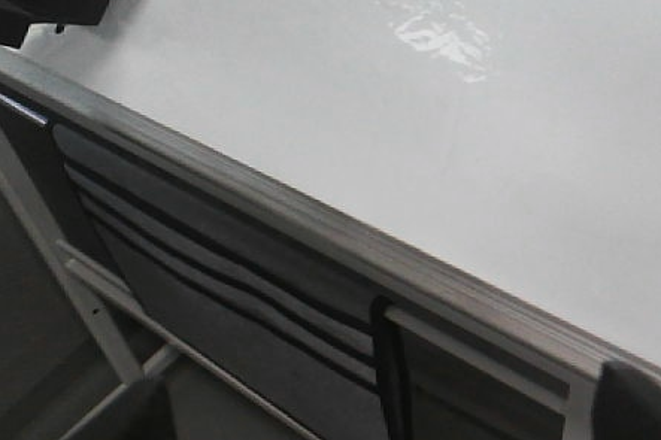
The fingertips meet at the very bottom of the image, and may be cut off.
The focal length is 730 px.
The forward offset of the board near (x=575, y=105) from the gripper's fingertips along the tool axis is 8.6 in.
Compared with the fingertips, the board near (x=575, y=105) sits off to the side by 3.3 in right.
